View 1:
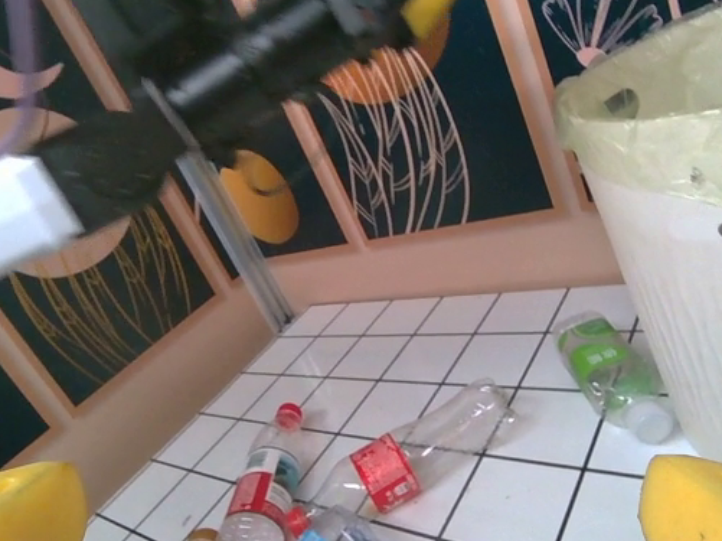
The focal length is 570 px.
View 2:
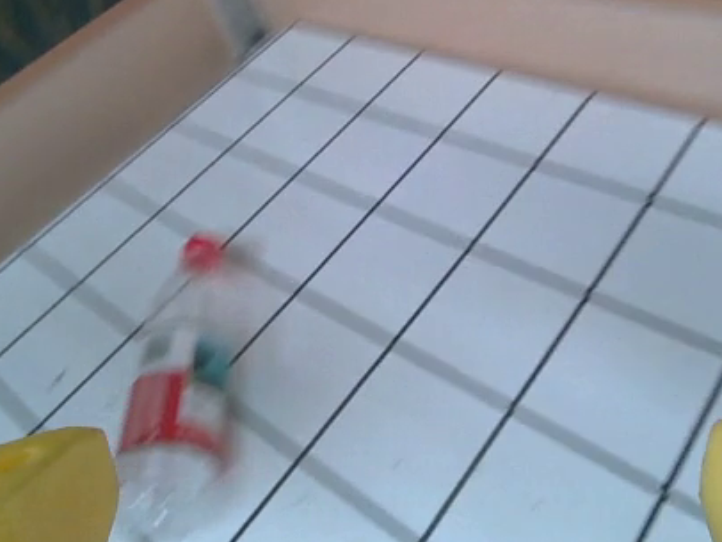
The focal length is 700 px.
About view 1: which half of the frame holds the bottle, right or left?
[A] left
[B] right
[B] right
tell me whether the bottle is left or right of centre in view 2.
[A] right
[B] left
[B] left
